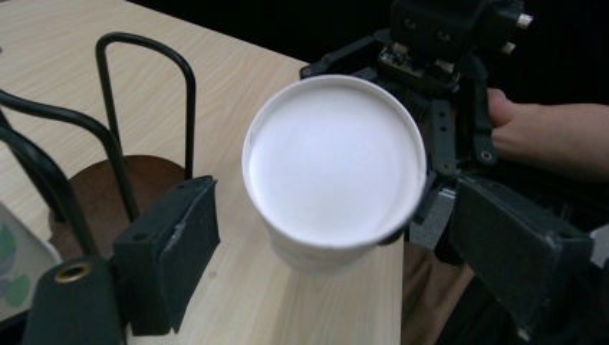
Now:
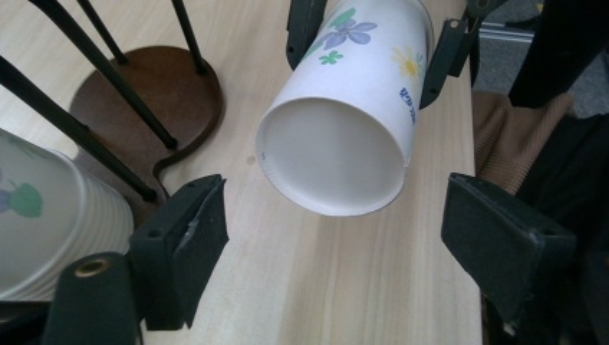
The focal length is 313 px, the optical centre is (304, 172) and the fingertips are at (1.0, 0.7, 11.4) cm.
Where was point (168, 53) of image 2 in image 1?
[162, 165]
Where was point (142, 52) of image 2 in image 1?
[140, 158]
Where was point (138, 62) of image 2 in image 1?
[134, 166]
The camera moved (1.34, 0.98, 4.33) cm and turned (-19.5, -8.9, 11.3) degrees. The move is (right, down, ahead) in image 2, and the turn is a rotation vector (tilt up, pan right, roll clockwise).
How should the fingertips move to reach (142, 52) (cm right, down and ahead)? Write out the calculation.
Same point in image 1: (140, 158)
Lens distortion: small
Without the rotation = (140, 158) rotated by (19.5, 8.9, -11.3) degrees = (181, 79)
Parallax in x = 181 - 142 = 39 px
Pixels from centre = 181 - 304 = -123 px
Depth = (focal length * move right - pixels from centre * move ahead) / parallax = (313 * 1.34 - (-123) * 4.33) / 39 = (419.42 - (-532.59)) / 39 = 952.01 / 39 = 24.4 cm
Right of the camera ≈ -12.8 cm
Down from the camera ≈ -9.5 cm
Offset = (right, down, depth) - fingertips = (-12.8, -9.5, 24.4) - (1.0, 0.7, 11.4) = (-13.8, -10.2, 13.0) cm
Between the fingers? no
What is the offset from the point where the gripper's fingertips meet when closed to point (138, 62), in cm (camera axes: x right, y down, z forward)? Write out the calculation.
Same point in image 1: (134, 166)
Lens distortion: small
Without the rotation = (134, 166) rotated by (19.5, 8.9, -11.3) degrees = (178, 89)
Parallax in x = 178 - 138 = 40 px
Pixels from centre = 178 - 304 = -126 px
Depth = (focal length * move right - pixels from centre * move ahead) / parallax = (313 * 1.34 - (-126) * 4.33) / 40 = (419.42 - (-545.58)) / 40 = 965 / 40 = 24.1 cm
Right of the camera ≈ -12.9 cm
Down from the camera ≈ -8.6 cm
Offset = (right, down, depth) - fingertips = (-12.9, -8.6, 24.1) - (1.0, 0.7, 11.4) = (-13.9, -9.3, 12.7) cm
Between the fingers? no
